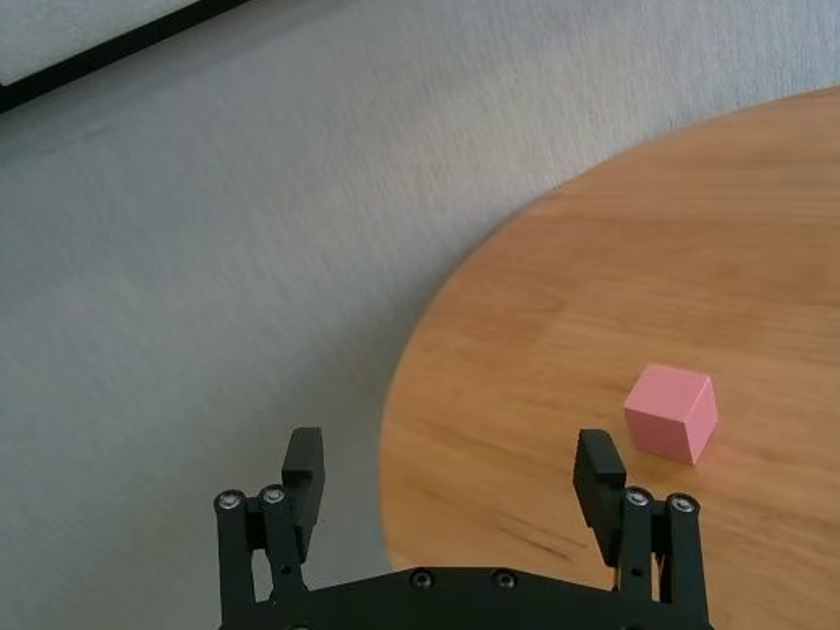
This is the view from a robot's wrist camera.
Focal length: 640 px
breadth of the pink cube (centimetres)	4.3
